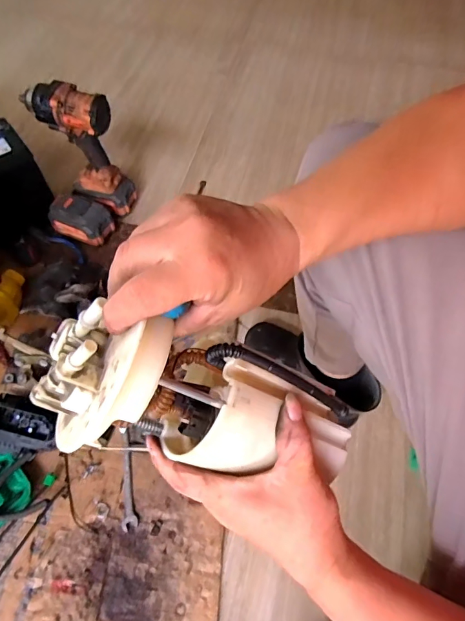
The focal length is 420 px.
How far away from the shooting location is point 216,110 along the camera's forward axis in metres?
1.216

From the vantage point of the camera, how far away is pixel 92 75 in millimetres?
1429

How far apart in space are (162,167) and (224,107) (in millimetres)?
249

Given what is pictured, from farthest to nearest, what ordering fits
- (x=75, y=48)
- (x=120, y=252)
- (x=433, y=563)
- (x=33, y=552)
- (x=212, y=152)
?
(x=75, y=48) → (x=212, y=152) → (x=33, y=552) → (x=433, y=563) → (x=120, y=252)

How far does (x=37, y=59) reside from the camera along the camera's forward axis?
1.382 metres

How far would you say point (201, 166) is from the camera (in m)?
1.257

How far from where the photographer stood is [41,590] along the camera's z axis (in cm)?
62.9

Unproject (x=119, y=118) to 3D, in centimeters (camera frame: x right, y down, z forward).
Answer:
(-31.1, -52.8, 115.7)

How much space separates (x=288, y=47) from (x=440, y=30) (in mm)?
566

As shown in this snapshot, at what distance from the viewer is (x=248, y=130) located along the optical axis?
4.156 ft

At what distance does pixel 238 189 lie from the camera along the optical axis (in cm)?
131.2

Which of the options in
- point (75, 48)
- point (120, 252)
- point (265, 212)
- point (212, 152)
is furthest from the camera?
point (75, 48)

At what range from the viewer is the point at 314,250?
28.0 centimetres

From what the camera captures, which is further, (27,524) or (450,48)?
(450,48)

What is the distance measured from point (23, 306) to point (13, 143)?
32.5cm

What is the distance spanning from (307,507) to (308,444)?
40 mm

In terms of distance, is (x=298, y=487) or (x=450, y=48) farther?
(x=450, y=48)

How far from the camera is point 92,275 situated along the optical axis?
891 millimetres

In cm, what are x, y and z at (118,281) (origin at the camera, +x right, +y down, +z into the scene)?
(-7.1, -1.8, 26.0)

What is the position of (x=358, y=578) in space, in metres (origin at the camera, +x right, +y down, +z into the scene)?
(0.083, 0.175, 0.275)

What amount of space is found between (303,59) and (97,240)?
3.291 ft

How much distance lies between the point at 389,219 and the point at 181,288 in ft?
0.529

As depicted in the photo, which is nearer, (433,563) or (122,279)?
(122,279)
